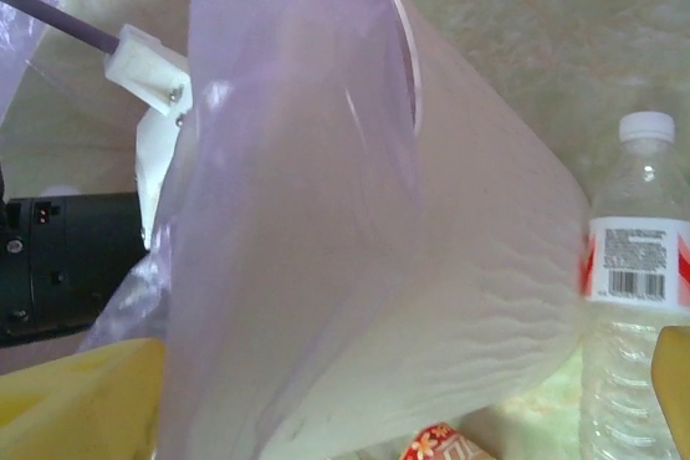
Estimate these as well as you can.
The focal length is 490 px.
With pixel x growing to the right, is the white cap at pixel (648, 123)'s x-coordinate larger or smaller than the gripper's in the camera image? larger
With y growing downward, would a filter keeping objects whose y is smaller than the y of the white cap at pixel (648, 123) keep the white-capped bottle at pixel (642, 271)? no
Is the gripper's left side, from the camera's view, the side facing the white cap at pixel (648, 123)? no
